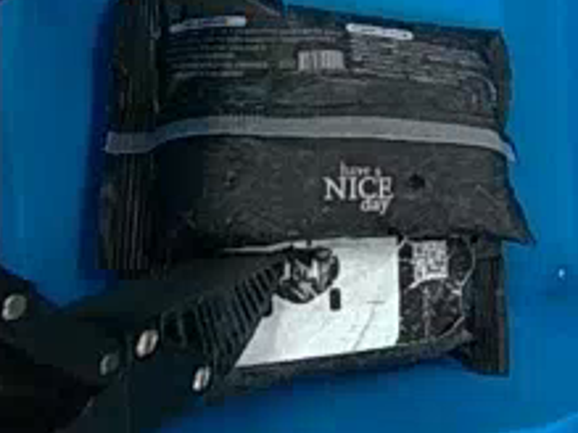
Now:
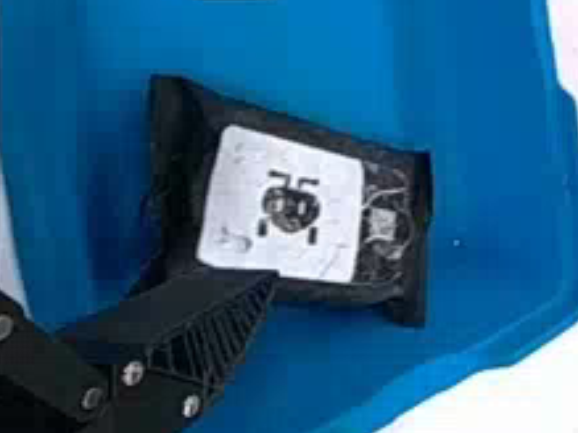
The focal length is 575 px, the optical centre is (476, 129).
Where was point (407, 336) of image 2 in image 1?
[482, 388]
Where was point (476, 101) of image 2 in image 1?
out of view
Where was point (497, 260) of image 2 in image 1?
out of view
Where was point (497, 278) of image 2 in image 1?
out of view
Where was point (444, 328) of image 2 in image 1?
[527, 386]
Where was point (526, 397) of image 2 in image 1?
out of view
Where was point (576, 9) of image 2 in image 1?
out of view
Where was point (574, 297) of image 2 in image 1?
out of view
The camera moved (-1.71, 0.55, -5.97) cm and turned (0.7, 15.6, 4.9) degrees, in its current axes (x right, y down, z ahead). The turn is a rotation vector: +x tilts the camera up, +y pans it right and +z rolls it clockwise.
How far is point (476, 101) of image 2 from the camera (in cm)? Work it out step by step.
In image 1: out of view, so can't triangulate
Depth ≈ 32.8 cm
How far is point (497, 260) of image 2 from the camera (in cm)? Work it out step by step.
In image 1: out of view, so can't triangulate
Depth ≈ 32.7 cm
